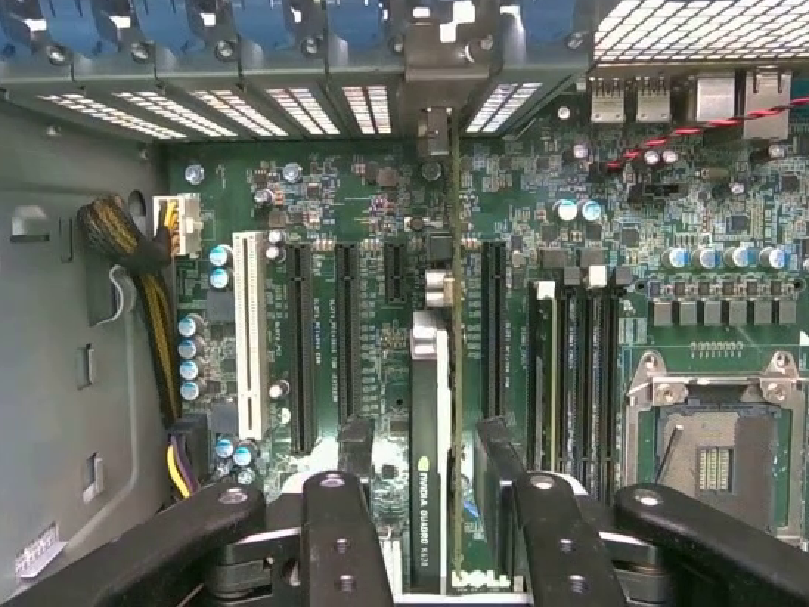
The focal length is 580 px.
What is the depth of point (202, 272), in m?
0.249
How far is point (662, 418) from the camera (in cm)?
24.6
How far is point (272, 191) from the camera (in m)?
0.247
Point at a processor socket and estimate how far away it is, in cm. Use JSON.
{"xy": [719, 452], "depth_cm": 24.9}
